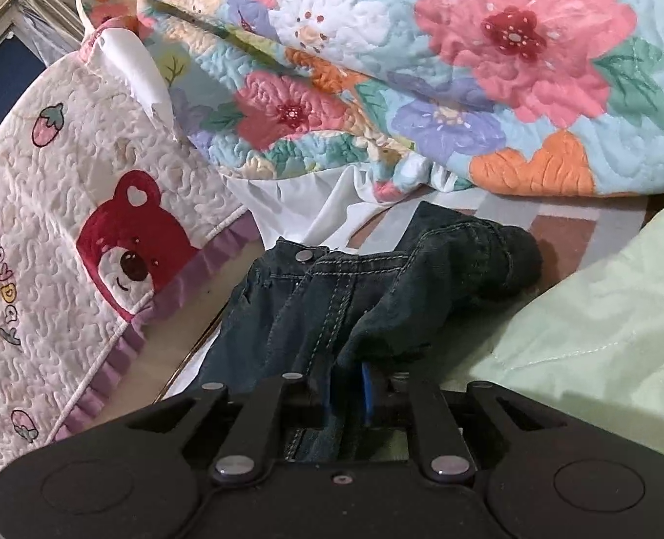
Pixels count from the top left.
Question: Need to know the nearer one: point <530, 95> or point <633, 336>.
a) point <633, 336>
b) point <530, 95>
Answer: a

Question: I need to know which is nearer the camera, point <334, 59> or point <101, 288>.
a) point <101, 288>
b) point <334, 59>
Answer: b

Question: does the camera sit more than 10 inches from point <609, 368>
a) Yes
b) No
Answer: b

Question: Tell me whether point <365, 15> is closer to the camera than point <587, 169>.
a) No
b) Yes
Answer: a

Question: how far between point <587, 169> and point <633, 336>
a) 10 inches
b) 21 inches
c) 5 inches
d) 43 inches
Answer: c

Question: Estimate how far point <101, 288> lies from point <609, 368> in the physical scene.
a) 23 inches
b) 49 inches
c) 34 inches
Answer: a

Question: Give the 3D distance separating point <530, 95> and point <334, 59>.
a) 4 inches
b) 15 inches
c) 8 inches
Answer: c

